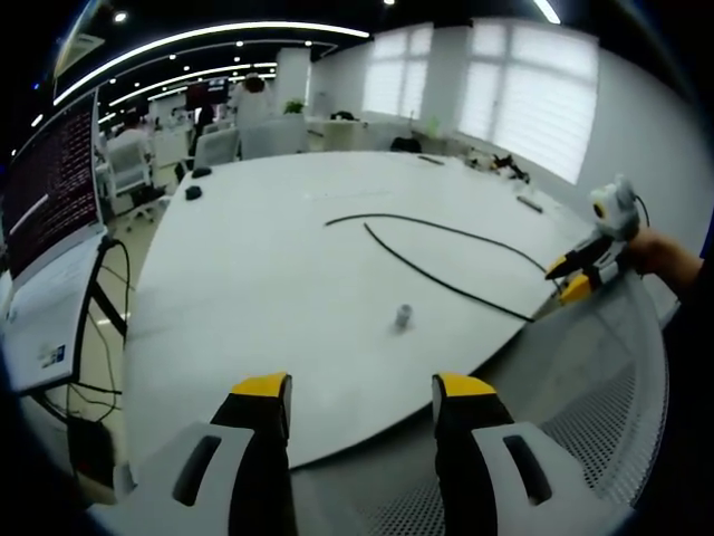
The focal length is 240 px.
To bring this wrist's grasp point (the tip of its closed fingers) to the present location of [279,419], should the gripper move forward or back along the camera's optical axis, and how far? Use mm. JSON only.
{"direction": "back", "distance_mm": 48}

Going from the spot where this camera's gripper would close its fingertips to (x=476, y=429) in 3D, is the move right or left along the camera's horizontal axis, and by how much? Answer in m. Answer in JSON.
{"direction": "right", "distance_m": 0.035}

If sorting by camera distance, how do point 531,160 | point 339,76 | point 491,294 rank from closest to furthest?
point 491,294 → point 531,160 → point 339,76

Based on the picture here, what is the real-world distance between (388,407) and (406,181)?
819 millimetres

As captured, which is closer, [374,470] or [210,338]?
[374,470]

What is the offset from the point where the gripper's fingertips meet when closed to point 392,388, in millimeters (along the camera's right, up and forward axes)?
(34, -85, 146)

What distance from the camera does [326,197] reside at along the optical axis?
65.9 centimetres

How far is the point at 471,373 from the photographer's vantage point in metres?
0.285

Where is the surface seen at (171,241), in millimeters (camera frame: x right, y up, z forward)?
(-448, 67, 423)

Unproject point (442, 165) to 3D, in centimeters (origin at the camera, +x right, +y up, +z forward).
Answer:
(47.6, 61.2, 124.1)

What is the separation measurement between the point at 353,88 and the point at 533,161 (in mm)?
3385

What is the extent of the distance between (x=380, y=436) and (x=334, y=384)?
8.3 centimetres

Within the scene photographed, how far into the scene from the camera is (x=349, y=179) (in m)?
0.803

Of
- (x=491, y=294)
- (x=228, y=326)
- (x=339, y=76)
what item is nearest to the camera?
(x=228, y=326)

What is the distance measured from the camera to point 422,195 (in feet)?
2.496

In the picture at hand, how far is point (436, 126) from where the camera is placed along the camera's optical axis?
2.358 metres

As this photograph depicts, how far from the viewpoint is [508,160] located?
138.5 cm

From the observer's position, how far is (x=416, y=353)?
30.3 cm

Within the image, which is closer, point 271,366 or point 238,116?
point 271,366

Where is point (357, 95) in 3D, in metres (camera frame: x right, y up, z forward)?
(-0.067, 3.092, 3.375)

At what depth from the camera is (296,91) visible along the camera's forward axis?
3.580 m

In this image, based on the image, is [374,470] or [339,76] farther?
[339,76]

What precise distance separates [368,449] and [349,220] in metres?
0.477

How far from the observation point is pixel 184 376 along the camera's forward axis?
0.718 feet

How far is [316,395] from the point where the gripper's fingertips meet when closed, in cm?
16.3

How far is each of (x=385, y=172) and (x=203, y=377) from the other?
93.3 centimetres

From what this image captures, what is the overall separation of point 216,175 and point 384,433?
1.004 m
